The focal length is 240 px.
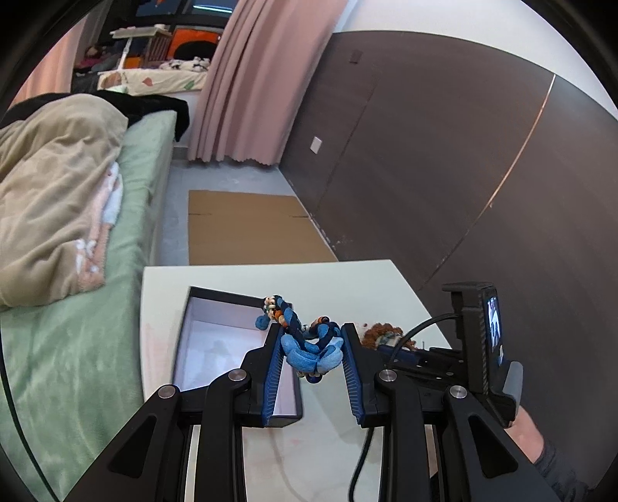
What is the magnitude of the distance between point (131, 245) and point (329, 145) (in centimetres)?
117.6

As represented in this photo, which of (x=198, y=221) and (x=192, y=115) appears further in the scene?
(x=192, y=115)

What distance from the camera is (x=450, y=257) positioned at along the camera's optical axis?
67.7 cm

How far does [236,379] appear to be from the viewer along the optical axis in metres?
0.075

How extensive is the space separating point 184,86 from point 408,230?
1.550 m

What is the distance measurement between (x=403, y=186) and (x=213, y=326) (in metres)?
0.826

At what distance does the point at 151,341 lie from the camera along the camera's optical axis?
0.201 metres

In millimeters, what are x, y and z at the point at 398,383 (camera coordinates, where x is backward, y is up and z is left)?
(-72, -40, -30)

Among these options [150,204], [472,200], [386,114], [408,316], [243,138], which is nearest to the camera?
[408,316]

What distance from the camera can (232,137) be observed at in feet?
4.458

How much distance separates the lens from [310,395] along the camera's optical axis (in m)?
0.232

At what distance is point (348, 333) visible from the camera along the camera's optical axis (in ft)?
0.355

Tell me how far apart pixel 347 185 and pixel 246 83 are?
0.940 m

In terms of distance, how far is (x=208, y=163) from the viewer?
1.461 m

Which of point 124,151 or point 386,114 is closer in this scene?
point 124,151

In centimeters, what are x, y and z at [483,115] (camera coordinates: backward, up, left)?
(-48.9, 49.1, -55.2)

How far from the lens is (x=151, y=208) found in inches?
18.40
